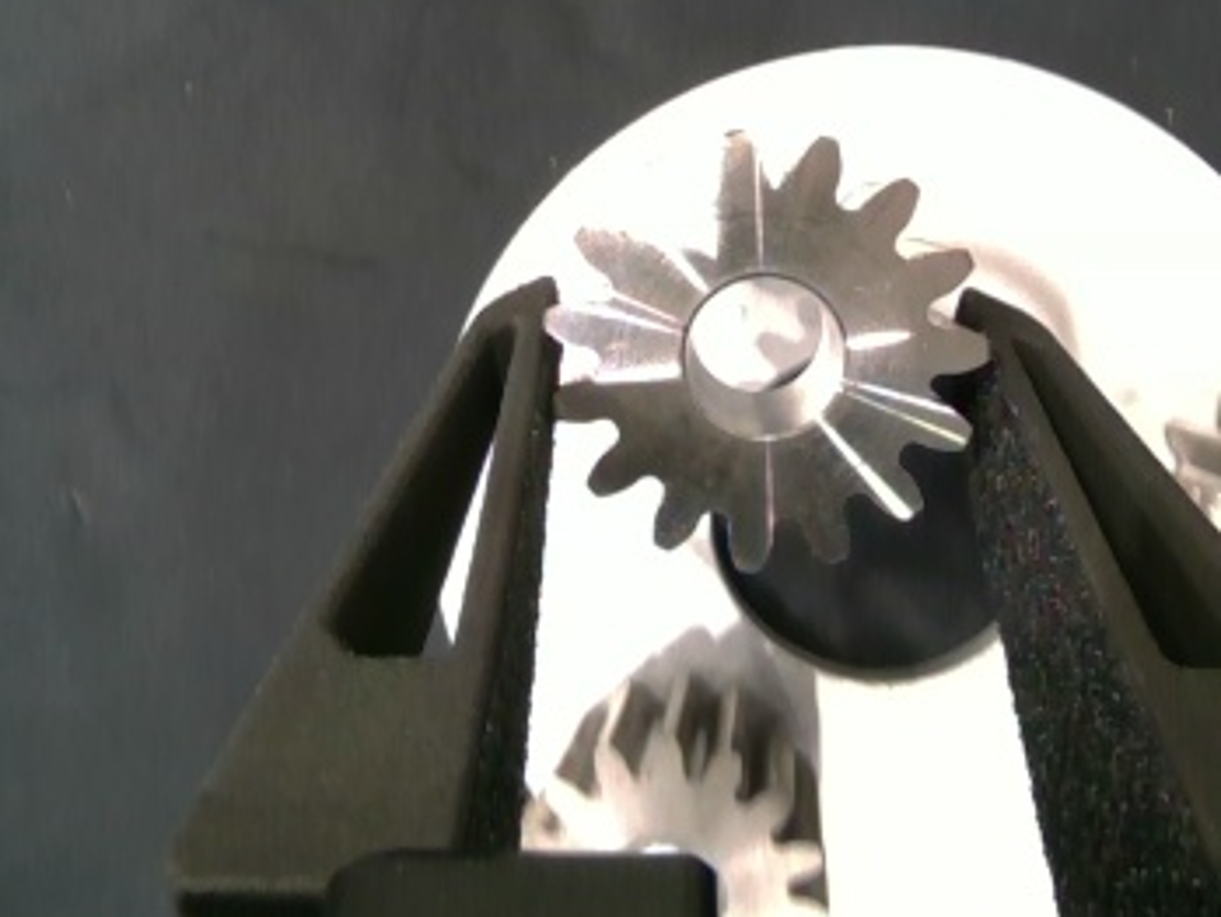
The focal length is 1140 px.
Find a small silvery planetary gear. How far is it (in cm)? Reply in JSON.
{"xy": [774, 344], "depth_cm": 11.0}
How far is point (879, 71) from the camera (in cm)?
16.9
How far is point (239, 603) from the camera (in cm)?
18.7
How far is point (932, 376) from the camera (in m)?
0.11
